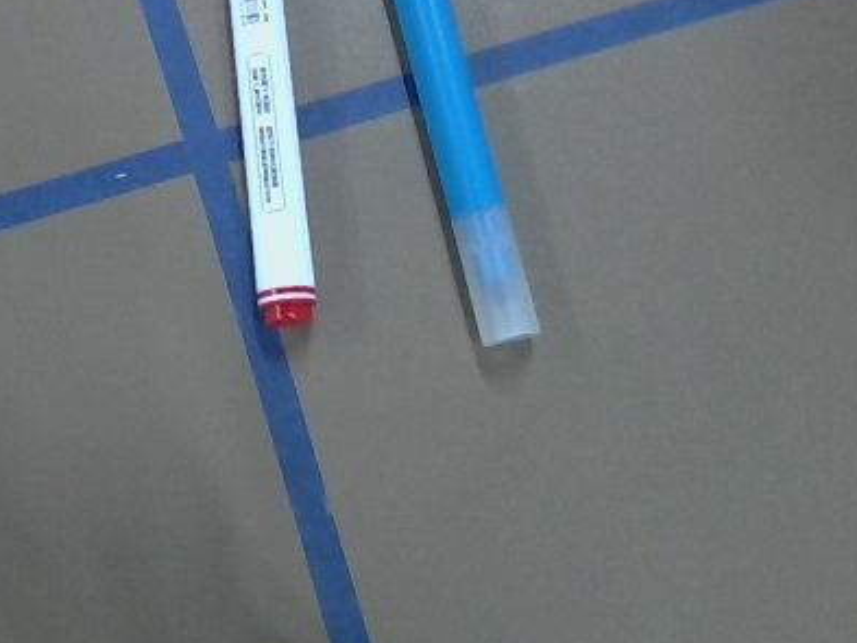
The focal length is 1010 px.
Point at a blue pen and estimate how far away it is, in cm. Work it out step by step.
Location: (502, 304)
Opposite edges: (424, 117), (477, 103)
Span in the image = √((477 − 424)² + (117 − 103)²) = 55 px
True span ≈ 1.4 cm
Distance = focal length × true span / span in the image = 1010 × 1.4 / 55 = 25.7 cm
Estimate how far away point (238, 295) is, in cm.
27.8
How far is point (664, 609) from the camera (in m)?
0.261
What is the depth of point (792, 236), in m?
0.276
